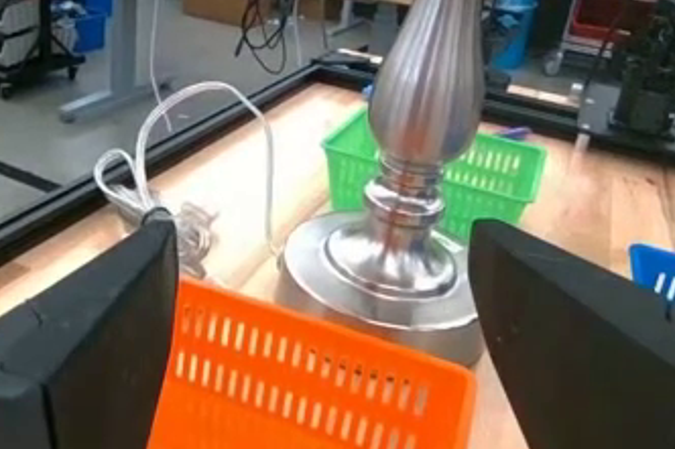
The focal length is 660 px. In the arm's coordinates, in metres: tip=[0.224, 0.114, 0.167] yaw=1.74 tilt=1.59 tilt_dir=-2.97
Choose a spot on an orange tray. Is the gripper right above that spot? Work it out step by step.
Orange tray: pixel (308, 411)
Where the gripper would land: below the image
Offset right in the image ≈ 0.022 m
Offset up in the image ≈ 0.143 m
Image right, in the arm's axes = (cos(yaw), sin(yaw)) = (cos(1.74), sin(1.74)) = (-0.168, 0.986)
Image up, in the arm's axes = (-sin(yaw), cos(yaw)) = (-0.986, -0.168)
Move = offset right × image right + offset up × image up = 0.022 × (-0.168, 0.986) + 0.143 × (-0.986, -0.168) = (-0.145, -0.002) m
New position = tip + move = (0.224, 0.114) + (-0.145, -0.002) = (0.079, 0.112) m
Distance to move = √((-0.145)² + (-0.002)²) = 0.145 m
Lined up (within 0.02 m)? 0.145 ≥ 0.02, so no
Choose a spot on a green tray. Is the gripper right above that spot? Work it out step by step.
Green tray: pixel (482, 194)
Where the gripper would land: below the image
Offset right in the image ≈ 0.143 m
Offset up in the image ≈ 0.305 m
Image right, in the arm's axes = (cos(yaw), sin(yaw)) = (cos(1.74), sin(1.74)) = (-0.168, 0.986)
Image up, in the arm's axes = (-sin(yaw), cos(yaw)) = (-0.986, -0.168)
Move = offset right × image right + offset up × image up = 0.143 × (-0.168, 0.986) + 0.305 × (-0.986, -0.168) = (-0.325, 0.090) m
New position = tip + move = (0.224, 0.114) + (-0.325, 0.090) = (-0.101, 0.204) m
Distance to move = √((-0.325)² + 0.090²) = 0.337 m
Lined up (within 0.02 m)? 0.337 ≥ 0.02, so no
